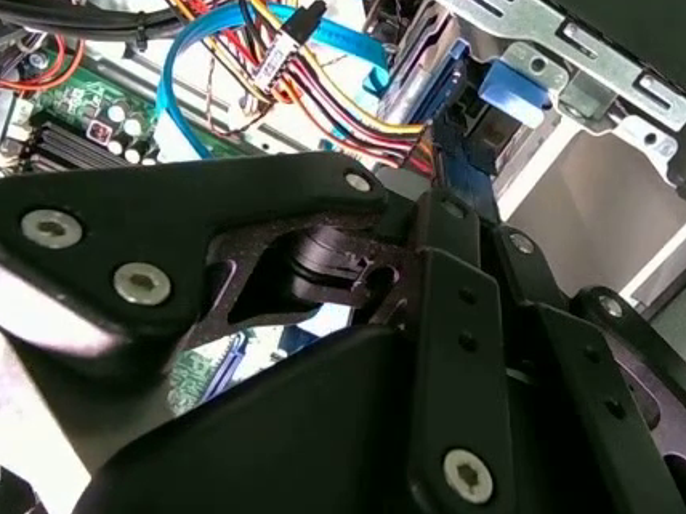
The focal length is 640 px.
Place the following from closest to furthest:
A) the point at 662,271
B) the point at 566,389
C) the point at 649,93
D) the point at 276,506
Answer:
the point at 276,506, the point at 566,389, the point at 649,93, the point at 662,271

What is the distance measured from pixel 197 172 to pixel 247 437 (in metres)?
0.042

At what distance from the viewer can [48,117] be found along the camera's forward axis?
0.331 meters

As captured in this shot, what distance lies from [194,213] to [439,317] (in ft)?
0.116

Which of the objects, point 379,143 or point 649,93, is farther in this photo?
point 379,143

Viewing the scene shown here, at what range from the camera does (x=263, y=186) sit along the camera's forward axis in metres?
0.098

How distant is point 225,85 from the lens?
0.323 metres

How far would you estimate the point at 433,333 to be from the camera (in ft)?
0.268

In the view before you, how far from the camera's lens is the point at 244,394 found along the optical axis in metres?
0.073

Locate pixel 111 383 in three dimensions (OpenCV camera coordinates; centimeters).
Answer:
(-2.5, 1.4, 7.3)

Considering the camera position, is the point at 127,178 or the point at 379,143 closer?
the point at 127,178

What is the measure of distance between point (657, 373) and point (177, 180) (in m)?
0.083

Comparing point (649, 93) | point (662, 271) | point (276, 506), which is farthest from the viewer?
point (662, 271)

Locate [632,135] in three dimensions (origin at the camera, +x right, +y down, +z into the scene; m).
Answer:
(0.076, -0.032, 0.158)

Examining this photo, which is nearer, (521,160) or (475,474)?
(475,474)

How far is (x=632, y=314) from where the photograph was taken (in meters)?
0.118

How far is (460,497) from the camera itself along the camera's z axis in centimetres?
6.3

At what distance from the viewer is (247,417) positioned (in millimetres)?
70

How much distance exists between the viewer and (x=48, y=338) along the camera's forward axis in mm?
70

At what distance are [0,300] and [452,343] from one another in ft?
0.169

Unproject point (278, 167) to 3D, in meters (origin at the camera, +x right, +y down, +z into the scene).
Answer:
(-0.010, -0.015, 0.104)

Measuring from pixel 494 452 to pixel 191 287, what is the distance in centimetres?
3.9

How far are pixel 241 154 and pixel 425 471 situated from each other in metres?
0.289
